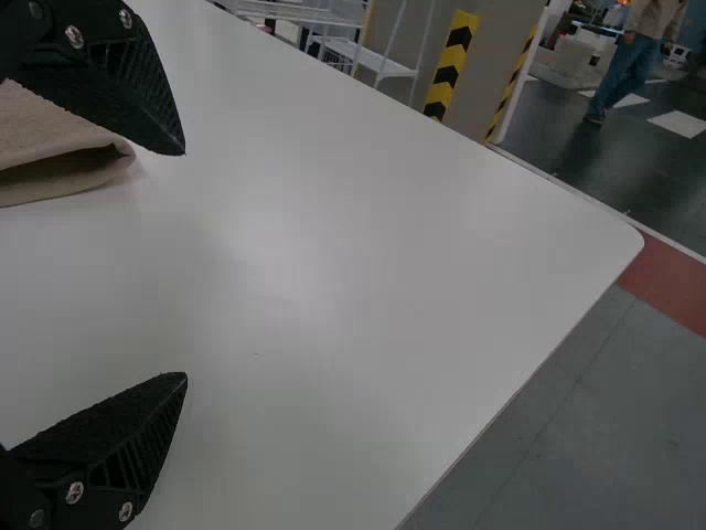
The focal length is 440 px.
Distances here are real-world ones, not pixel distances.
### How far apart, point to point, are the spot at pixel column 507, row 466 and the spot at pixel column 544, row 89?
~552.9 cm

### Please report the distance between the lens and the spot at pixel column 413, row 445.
~19.9 cm

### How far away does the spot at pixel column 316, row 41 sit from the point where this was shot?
~237.6 cm

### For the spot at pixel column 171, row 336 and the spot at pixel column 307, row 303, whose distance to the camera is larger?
The spot at pixel column 307, row 303

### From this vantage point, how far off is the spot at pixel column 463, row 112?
~257.5 cm

